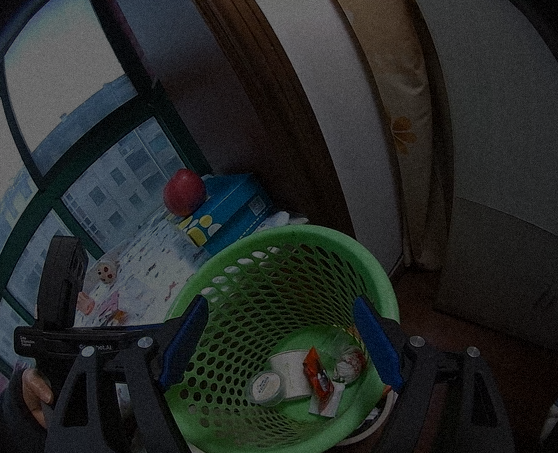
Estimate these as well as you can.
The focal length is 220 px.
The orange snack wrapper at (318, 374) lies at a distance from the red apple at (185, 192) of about 37.3 centimetres.
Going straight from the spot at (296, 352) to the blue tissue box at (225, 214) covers 26.5 centimetres.
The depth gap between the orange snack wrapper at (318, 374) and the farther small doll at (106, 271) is 32.9 centimetres.
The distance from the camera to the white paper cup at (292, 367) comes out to 31.0 centimetres.
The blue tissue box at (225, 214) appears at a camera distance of 36.3 centimetres.
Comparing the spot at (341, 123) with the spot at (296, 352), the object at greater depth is the spot at (341, 123).
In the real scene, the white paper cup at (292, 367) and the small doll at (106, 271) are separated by 70.1 centimetres, point to point.
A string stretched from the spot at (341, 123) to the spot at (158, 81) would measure 81.6 centimetres.
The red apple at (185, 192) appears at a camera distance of 37.0 centimetres.
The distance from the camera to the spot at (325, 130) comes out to 37.0 centimetres.
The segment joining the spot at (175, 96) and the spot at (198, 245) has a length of 35.4 centimetres.
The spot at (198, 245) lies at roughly 34.3 centimetres from the camera.
